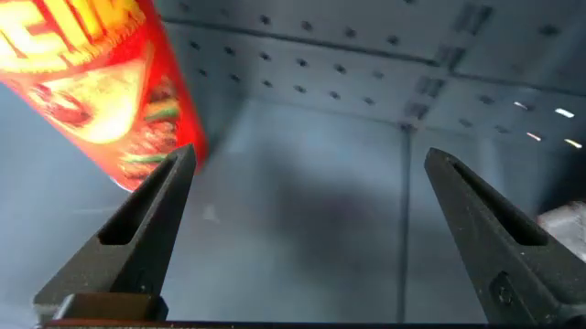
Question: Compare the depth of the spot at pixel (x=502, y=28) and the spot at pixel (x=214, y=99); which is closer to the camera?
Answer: The spot at pixel (x=502, y=28) is nearer the lens.

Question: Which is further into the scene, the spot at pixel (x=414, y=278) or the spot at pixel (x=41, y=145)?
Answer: The spot at pixel (x=41, y=145) sits farther back.

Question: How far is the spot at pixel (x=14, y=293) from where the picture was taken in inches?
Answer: Approximately 7.3 in.

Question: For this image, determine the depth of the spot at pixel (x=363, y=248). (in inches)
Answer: Somewhere near 7.7 in.

